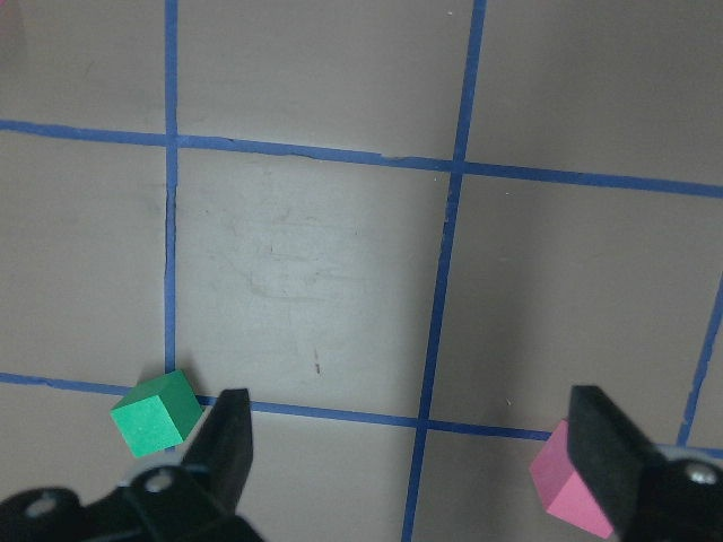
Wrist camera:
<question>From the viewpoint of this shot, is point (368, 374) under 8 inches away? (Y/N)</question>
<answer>N</answer>
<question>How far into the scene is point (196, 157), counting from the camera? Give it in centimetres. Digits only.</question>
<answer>44.2</answer>
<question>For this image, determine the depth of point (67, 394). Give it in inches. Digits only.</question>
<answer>19.7</answer>
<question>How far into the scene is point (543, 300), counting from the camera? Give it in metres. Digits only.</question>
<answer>0.459</answer>
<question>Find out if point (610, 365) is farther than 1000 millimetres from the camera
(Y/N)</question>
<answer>N</answer>
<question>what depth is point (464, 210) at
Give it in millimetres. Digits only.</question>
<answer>443</answer>
